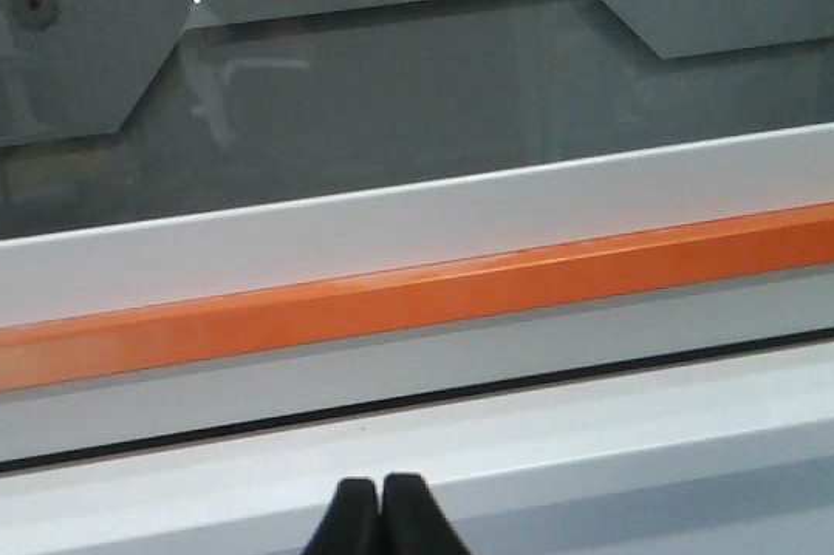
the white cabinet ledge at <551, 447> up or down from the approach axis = Down
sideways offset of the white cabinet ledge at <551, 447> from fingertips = Right 7.6 centimeters
